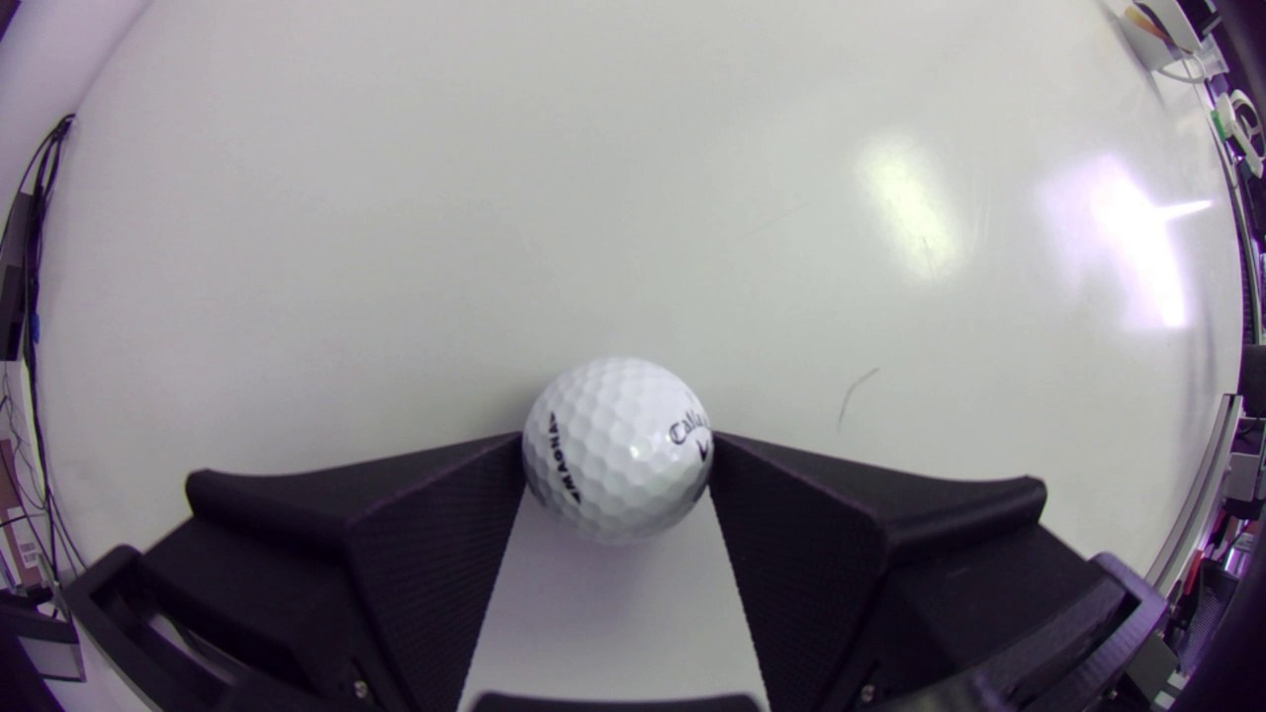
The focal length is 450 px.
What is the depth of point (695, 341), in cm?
12.4
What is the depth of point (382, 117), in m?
0.132
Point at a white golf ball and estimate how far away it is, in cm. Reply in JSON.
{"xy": [617, 431], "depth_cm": 10.5}
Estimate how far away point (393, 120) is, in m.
0.132
